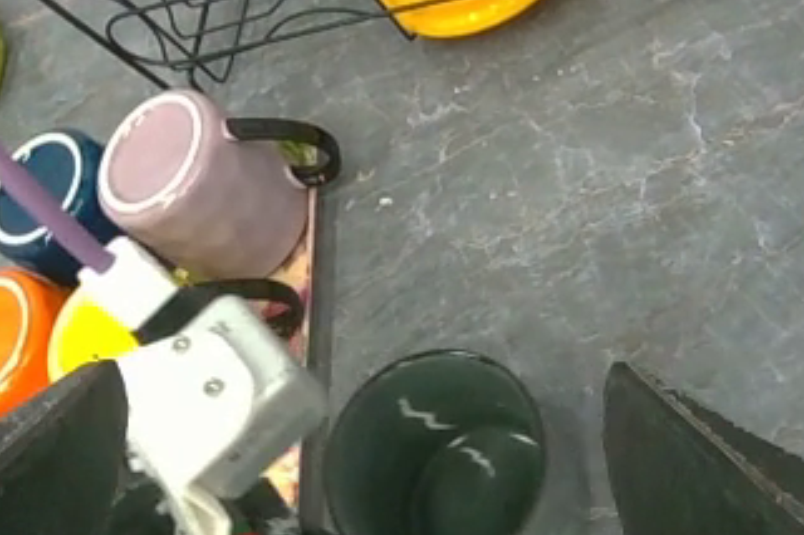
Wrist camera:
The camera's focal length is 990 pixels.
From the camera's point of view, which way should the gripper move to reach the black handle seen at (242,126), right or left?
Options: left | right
left
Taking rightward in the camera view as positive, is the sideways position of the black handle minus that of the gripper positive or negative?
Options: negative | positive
negative
